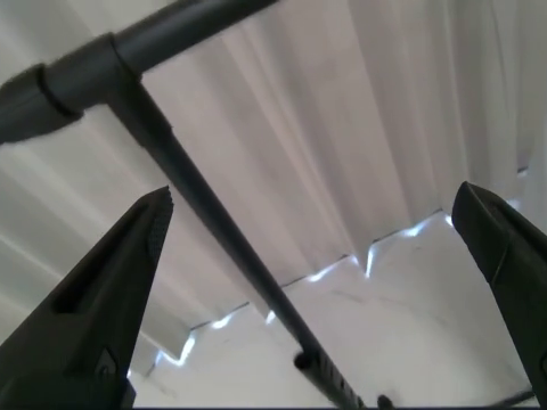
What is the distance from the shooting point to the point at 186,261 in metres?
1.202

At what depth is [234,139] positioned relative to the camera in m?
0.992

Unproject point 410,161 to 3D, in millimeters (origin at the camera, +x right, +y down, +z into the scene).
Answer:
(435, -138, 1147)

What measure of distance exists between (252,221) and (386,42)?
0.639m

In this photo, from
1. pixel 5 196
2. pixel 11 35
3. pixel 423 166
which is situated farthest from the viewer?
pixel 423 166

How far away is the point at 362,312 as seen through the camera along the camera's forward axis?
124.6 centimetres

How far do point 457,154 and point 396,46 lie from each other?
1.314ft

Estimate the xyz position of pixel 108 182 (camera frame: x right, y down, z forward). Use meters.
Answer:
(-0.430, -0.058, 0.970)

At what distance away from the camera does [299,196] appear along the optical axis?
115.4 cm

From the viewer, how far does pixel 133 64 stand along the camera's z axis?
206 mm

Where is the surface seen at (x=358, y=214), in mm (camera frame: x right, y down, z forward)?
(290, 34, 1242)

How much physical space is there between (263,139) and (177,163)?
77.2 cm

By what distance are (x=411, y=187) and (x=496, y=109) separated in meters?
0.334

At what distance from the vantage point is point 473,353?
1.023 metres

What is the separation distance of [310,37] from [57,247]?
90.1 cm

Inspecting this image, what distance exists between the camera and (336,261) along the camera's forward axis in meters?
1.373

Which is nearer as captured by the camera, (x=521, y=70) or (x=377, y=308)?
(x=521, y=70)

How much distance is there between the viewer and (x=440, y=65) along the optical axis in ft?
3.060

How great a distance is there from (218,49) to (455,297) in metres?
1.008

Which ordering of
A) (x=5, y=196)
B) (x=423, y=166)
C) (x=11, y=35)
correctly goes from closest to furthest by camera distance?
1. (x=11, y=35)
2. (x=5, y=196)
3. (x=423, y=166)

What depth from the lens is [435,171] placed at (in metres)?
1.193

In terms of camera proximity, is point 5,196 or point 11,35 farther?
point 5,196

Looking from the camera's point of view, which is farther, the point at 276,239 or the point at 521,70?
the point at 276,239
